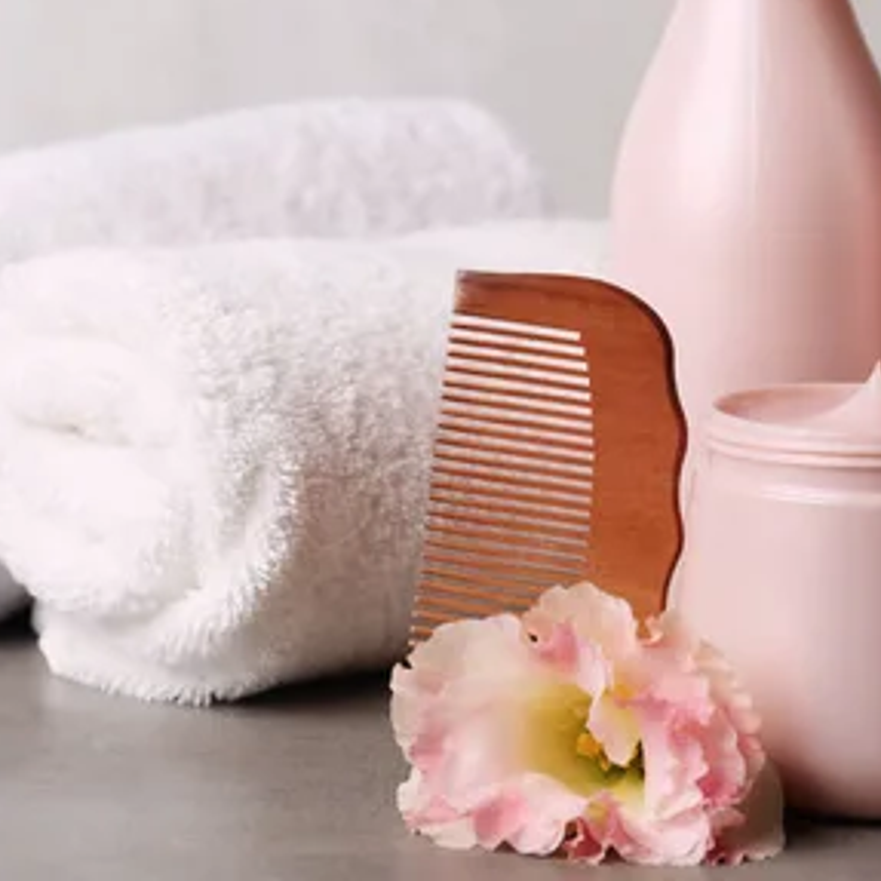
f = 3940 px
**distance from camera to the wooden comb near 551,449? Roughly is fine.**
86 cm

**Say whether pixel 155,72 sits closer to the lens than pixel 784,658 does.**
no

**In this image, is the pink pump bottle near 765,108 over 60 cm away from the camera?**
yes

